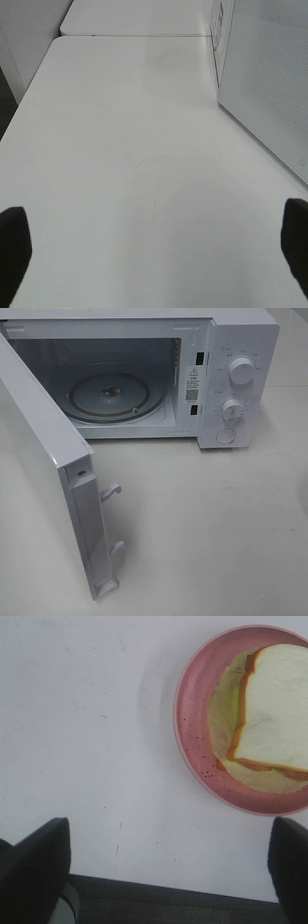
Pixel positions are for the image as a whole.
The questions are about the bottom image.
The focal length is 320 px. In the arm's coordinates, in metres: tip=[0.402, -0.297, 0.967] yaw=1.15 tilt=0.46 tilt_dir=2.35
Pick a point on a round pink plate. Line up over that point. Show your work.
Round pink plate: at (194, 713)
Going straight down, the gripper lands at: (128, 799)
Offset right in the picture ~ 0.072 m
Offset up in the picture ~ 0.097 m
Picture right, in the arm's axes = (cos(yaw), sin(yaw)) = (cos(1.15), sin(1.15)) = (0.408, 0.913)
Picture up, in the arm's axes = (-sin(yaw), cos(yaw)) = (-0.913, 0.408)
Move = offset right * picture right + offset up * picture up = 0.072 * (0.408, 0.913) + 0.097 * (-0.913, 0.408) = (-0.059, 0.105) m
Target = tip + move = (0.402, -0.297) + (-0.059, 0.105) = (0.343, -0.192) m
Distance to move = sqrt((-0.059)**2 + 0.105**2) = 0.120 m
Lined up to begin with (within 0.02 m)? 0.120 >= 0.02, so no
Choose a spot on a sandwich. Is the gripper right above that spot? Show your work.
Sandwich: at (285, 709)
Going straight down, the gripper lands at: (128, 799)
Offset right in the picture ~ 0.153 m
Offset up in the picture ~ 0.095 m
Picture right, in the arm's axes = (cos(yaw), sin(yaw)) = (cos(1.15), sin(1.15)) = (0.408, 0.913)
Picture up, in the arm's axes = (-sin(yaw), cos(yaw)) = (-0.913, 0.408)
Move = offset right * picture right + offset up * picture up = 0.153 * (0.408, 0.913) + 0.095 * (-0.913, 0.408) = (-0.024, 0.178) m
Target = tip + move = (0.402, -0.297) + (-0.024, 0.178) = (0.378, -0.119) m
Distance to move = sqrt((-0.024)**2 + 0.178**2) = 0.180 m
Lined up (within 0.02 m)? 0.180 >= 0.02, so no
